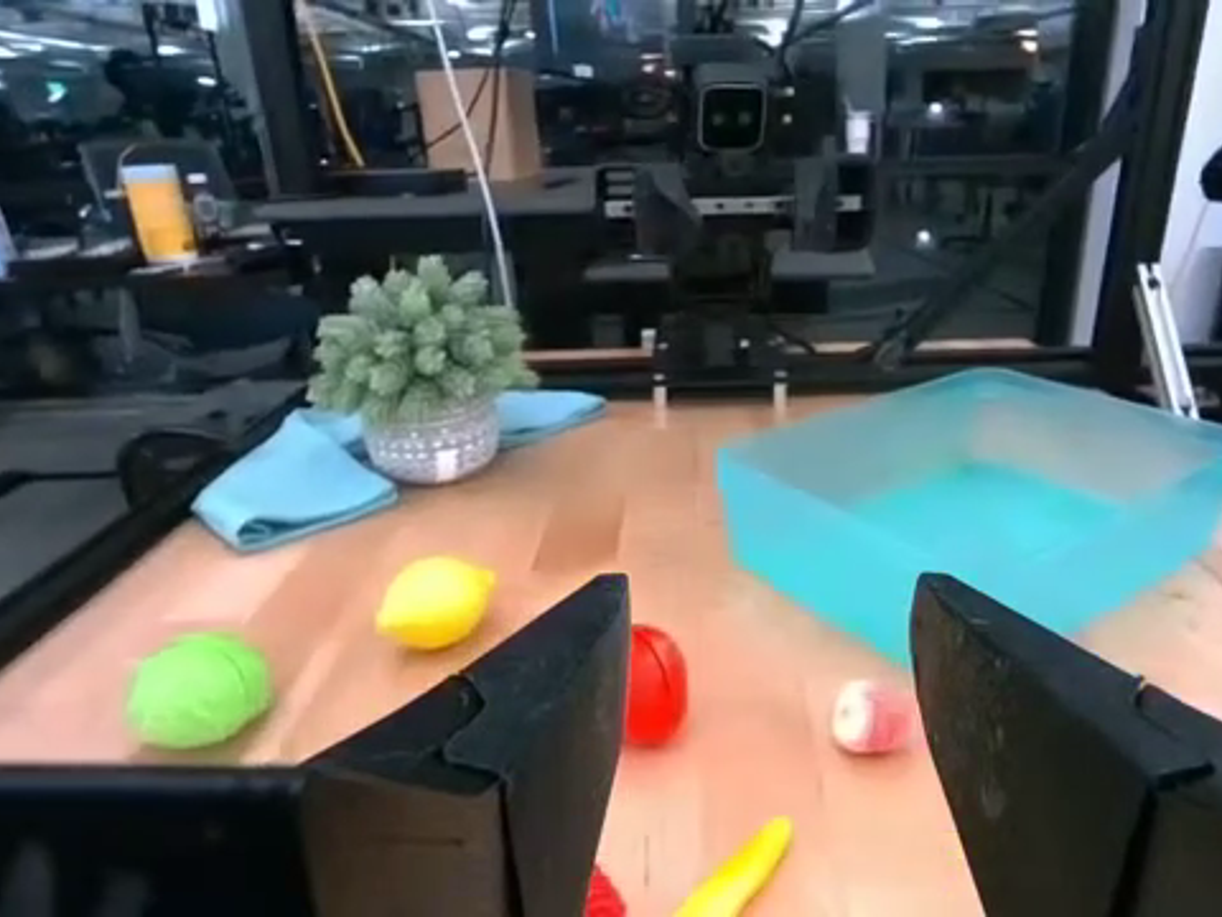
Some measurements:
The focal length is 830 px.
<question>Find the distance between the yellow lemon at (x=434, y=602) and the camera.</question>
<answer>Estimated at 15 inches.</answer>
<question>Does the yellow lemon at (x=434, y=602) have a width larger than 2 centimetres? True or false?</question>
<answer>true</answer>
